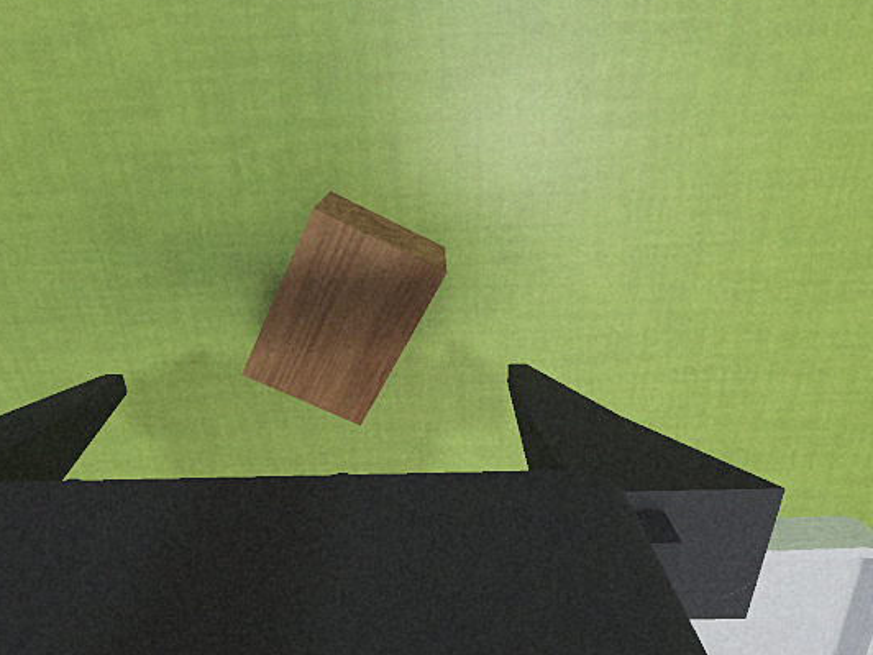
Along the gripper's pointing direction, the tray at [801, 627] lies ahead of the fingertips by 2.4 inches.
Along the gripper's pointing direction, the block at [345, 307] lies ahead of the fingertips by 1.7 inches.
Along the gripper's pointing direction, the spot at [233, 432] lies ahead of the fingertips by 2.8 inches.
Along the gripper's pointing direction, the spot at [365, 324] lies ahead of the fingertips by 1.7 inches.
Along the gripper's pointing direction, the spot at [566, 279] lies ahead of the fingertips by 2.7 inches.
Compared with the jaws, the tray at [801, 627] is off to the right.
